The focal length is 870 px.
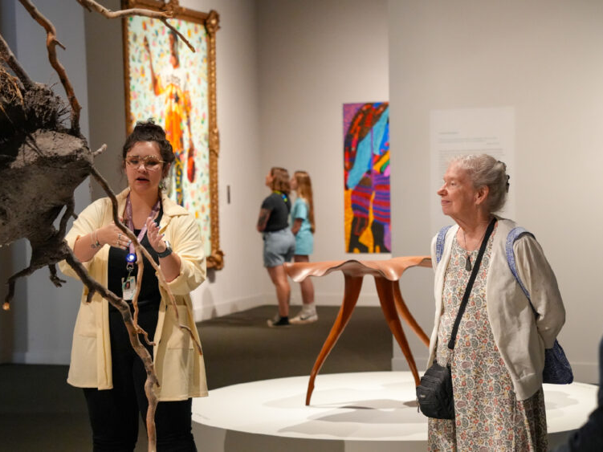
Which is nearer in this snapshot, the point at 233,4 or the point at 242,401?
the point at 242,401

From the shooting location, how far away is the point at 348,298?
4613 millimetres

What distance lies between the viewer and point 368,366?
6.64 m

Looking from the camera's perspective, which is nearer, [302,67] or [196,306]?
[196,306]

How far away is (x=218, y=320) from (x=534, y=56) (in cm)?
502

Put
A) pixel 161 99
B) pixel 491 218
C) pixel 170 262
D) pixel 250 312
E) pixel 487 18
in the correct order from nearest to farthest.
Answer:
pixel 170 262
pixel 491 218
pixel 487 18
pixel 161 99
pixel 250 312

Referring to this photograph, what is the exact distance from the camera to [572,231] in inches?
231

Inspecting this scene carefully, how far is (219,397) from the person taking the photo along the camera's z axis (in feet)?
15.5

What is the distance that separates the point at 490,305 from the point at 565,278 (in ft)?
10.4

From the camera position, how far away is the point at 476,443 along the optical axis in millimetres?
2988

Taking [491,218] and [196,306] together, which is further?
[196,306]

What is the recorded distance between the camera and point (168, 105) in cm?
871

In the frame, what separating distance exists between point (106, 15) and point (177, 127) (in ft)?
26.1

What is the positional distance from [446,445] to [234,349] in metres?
4.61

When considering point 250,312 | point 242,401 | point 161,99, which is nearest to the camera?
point 242,401

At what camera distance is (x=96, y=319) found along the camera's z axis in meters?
2.64

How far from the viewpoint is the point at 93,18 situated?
7.22 meters

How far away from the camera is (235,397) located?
4726 millimetres

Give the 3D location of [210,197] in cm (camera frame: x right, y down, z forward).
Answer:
(-103, -32, 982)

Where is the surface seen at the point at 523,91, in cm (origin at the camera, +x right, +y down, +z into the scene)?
(151, -92, 593)

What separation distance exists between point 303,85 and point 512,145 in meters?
5.62

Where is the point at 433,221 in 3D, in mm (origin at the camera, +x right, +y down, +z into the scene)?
(930, -28, 6086)

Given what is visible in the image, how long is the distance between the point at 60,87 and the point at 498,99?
10.7 ft
